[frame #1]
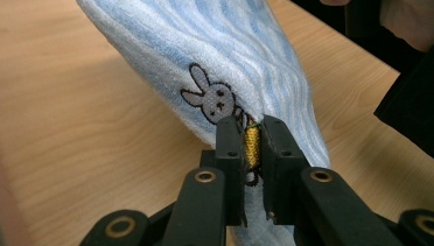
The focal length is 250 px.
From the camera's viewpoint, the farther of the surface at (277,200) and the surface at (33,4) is the surface at (33,4).
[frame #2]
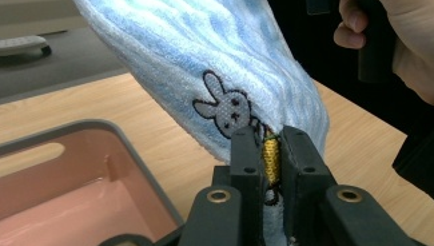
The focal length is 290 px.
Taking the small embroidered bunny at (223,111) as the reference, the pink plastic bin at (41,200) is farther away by 211 mm.
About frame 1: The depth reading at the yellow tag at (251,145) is 101 mm.
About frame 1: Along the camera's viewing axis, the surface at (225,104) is 111 mm out.
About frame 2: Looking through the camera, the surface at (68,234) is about 311 mm away.
